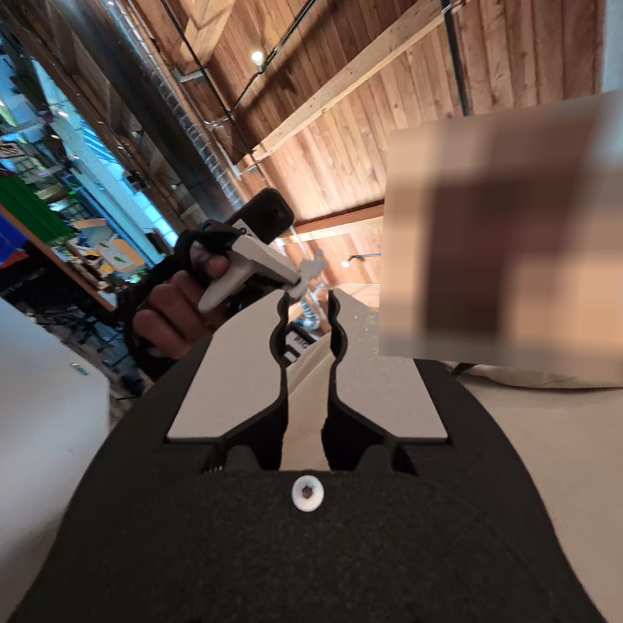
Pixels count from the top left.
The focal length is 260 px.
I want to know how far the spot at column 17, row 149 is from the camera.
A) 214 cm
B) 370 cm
B
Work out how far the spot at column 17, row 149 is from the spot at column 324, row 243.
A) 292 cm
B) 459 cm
B
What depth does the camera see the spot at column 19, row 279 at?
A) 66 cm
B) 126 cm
B
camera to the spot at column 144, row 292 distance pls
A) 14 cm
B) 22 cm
B
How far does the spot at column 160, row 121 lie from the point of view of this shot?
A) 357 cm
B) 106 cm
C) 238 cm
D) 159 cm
A
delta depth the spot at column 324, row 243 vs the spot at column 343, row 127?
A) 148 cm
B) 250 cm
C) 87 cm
A
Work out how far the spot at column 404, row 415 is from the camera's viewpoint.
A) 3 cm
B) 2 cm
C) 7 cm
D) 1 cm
C
